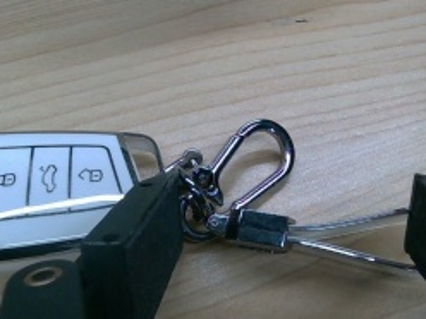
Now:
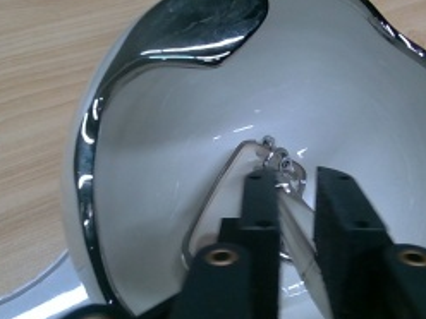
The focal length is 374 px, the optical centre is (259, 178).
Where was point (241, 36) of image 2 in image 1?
out of view
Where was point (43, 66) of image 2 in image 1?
out of view
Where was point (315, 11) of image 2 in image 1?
out of view
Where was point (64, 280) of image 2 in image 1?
out of view
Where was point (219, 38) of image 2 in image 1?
out of view
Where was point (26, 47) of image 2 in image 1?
out of view
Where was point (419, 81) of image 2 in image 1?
out of view
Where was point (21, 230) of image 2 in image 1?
out of view
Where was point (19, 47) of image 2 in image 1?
out of view
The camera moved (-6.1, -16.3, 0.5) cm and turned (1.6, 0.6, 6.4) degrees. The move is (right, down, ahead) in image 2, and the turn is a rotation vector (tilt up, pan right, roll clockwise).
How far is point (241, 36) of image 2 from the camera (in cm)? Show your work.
In image 1: out of view, so can't triangulate
Estimated depth ≈ 9.4 cm
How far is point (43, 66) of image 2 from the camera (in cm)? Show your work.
In image 1: out of view, so can't triangulate
Estimated depth ≈ 24.1 cm
